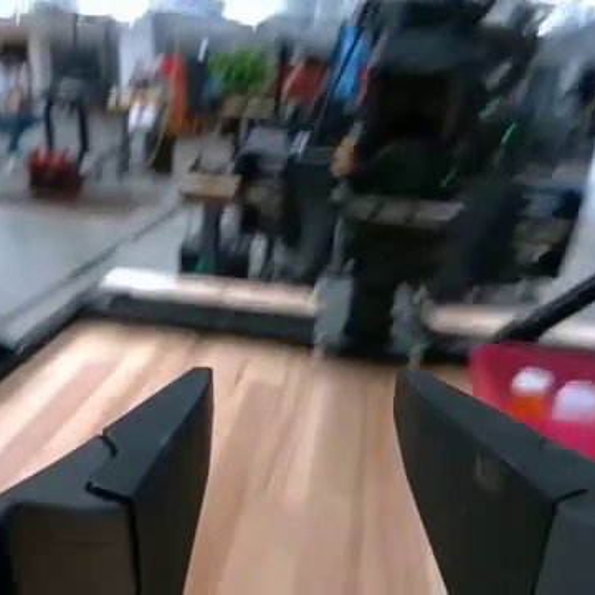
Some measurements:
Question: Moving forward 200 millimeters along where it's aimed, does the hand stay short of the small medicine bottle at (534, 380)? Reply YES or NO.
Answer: YES.

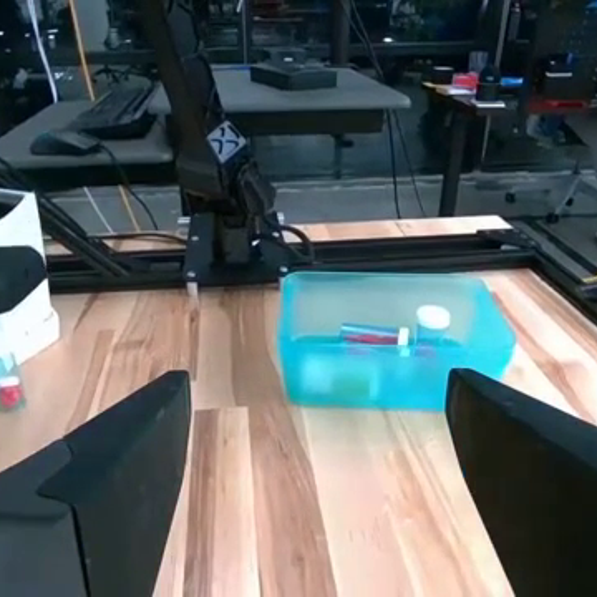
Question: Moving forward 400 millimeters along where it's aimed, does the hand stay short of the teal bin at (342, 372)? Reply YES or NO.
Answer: NO.

